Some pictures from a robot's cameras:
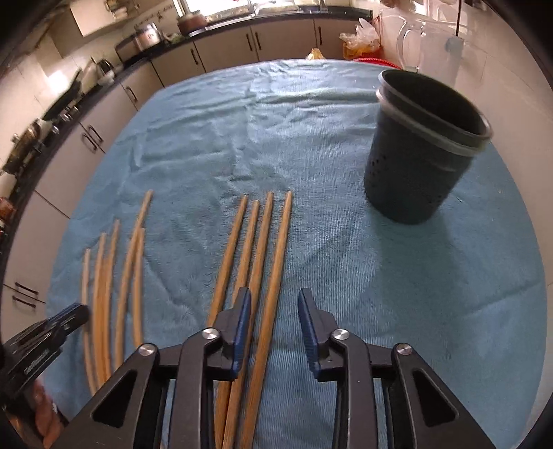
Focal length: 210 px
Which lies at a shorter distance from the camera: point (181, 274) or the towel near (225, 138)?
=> point (181, 274)
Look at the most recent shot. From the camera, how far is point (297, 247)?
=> approximately 16 cm
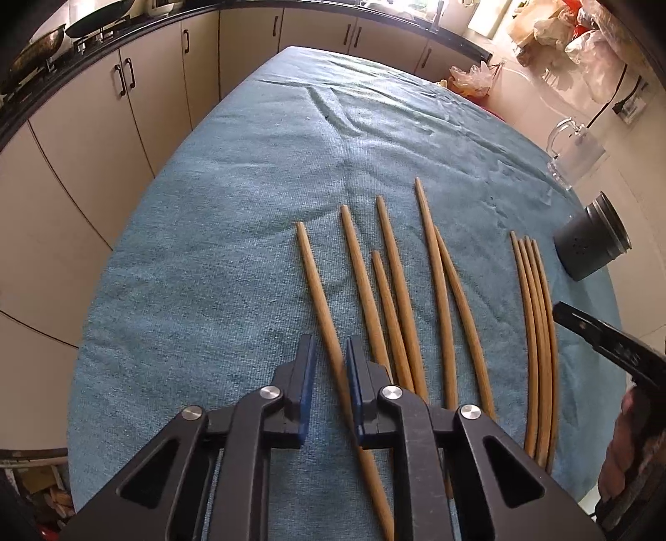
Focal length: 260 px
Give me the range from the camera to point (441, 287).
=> approximately 16 cm
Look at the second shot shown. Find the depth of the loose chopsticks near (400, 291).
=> approximately 15 cm
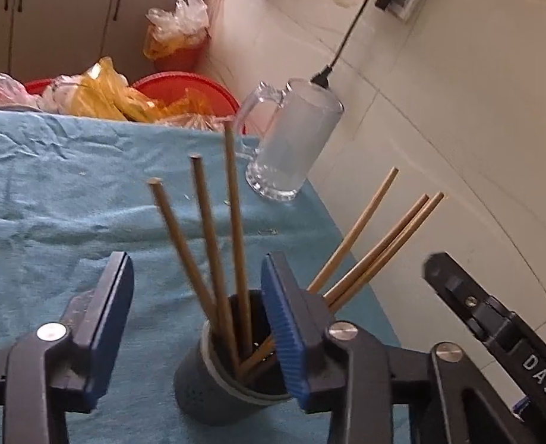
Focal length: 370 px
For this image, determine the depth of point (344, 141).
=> approximately 66 cm
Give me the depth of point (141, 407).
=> approximately 25 cm
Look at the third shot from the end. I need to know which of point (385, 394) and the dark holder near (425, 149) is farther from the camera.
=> the dark holder near (425, 149)
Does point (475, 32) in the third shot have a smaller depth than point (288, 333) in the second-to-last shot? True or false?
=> false
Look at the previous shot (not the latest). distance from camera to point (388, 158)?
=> approximately 21 cm
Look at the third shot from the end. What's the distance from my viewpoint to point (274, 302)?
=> approximately 14 cm
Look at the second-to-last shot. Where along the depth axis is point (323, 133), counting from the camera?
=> approximately 21 cm
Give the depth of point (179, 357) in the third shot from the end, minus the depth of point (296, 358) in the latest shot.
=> -2 cm
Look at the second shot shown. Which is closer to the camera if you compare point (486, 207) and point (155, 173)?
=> point (486, 207)
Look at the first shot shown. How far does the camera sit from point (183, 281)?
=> approximately 16 cm
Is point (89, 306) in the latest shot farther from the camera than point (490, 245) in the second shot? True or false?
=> false
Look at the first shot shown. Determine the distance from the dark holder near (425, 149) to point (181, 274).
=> approximately 19 cm
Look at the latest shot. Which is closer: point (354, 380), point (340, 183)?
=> point (354, 380)
